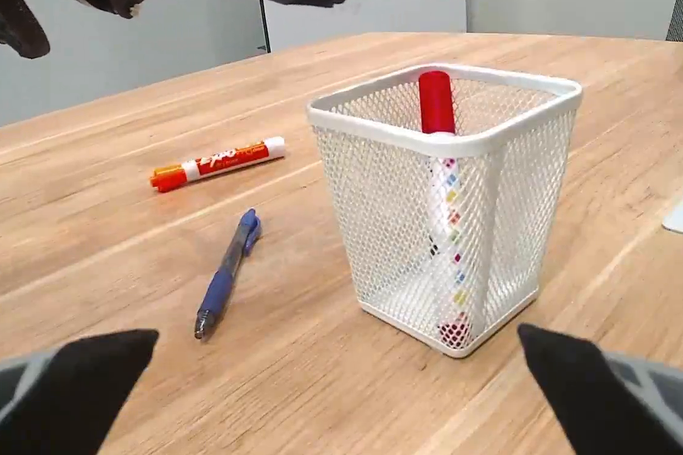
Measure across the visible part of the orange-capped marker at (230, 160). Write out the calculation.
True size ≈ 11.9 cm
Endpoints: (151, 183), (284, 145)
Size in the image = sqrt((284 - 151)^2 + (183 - 145)^2) = 138 px
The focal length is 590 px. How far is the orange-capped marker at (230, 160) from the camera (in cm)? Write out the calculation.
Distance from the camera = focal length * true size / size in the image = 590 * 11.9 / 138 = 50.9 cm
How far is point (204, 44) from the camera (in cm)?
228.8
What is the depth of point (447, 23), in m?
2.852
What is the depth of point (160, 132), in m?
0.652
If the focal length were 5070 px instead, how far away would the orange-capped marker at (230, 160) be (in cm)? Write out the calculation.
Distance from the camera = focal length * true size / size in the image = 5070 * 11.9 / 138 = 437.2 cm
